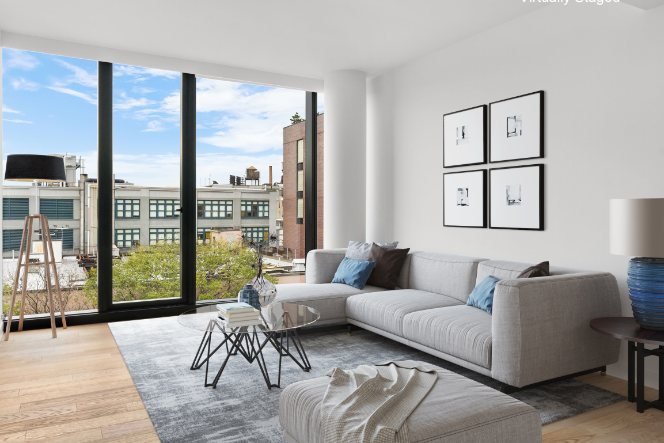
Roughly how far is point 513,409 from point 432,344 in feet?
4.91

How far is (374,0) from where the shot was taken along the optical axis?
3879 millimetres

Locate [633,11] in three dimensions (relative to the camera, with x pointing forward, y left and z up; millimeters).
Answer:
(3370, -2059, 1433)

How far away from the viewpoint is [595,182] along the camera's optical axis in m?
3.61

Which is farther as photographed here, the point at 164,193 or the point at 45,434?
the point at 164,193

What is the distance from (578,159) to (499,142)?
75 centimetres

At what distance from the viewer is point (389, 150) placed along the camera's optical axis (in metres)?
5.67

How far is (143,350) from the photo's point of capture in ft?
13.3

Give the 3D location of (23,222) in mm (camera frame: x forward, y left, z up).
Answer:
(4743, 3055, -11)

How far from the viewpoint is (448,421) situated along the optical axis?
181 cm

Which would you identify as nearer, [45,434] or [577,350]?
[45,434]

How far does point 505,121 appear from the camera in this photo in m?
4.27

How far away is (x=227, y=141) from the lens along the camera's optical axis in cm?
568

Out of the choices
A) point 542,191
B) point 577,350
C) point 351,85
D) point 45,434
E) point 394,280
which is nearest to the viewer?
point 45,434

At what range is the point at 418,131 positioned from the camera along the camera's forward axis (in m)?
5.26

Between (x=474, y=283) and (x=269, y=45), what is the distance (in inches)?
118

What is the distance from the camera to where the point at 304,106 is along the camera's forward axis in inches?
245

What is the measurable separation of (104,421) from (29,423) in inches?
16.0

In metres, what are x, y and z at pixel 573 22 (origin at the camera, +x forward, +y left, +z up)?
(3.74, -1.84, 1.51)

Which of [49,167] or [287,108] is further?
[287,108]

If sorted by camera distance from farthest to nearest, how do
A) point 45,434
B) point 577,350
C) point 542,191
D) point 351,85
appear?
point 351,85, point 542,191, point 577,350, point 45,434

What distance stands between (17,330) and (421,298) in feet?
12.8

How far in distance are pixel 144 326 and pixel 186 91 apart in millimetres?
2587
